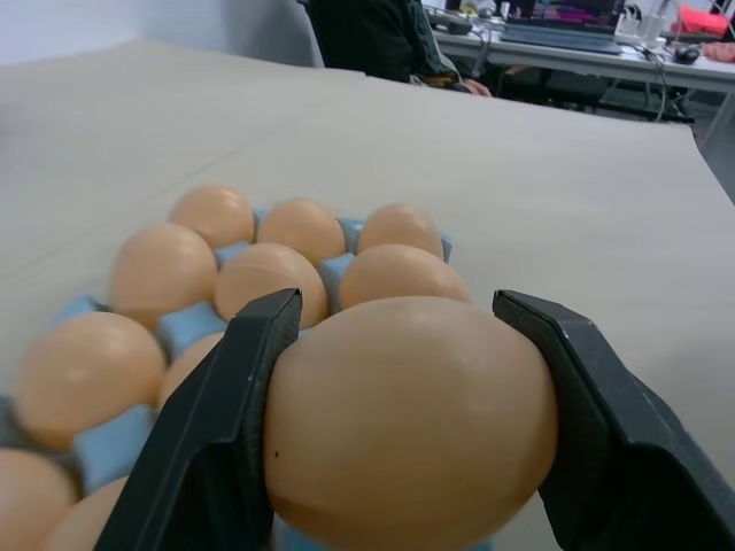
Q: Give the 3D distance separating the spot at pixel <419, 473> and the spot at pixel <400, 432>.
A: I get 0.6cm.
Q: 6cm — is the egg carton at pixel <108, 442> closer than that to the camera?
A: no
Q: How far from the camera would you say the spot at pixel <469, 361> is?
A: Maybe 6.9cm.
Q: What's the distance from my viewpoint to the spot at pixel <419, 473>?
A: Roughly 6.2cm.
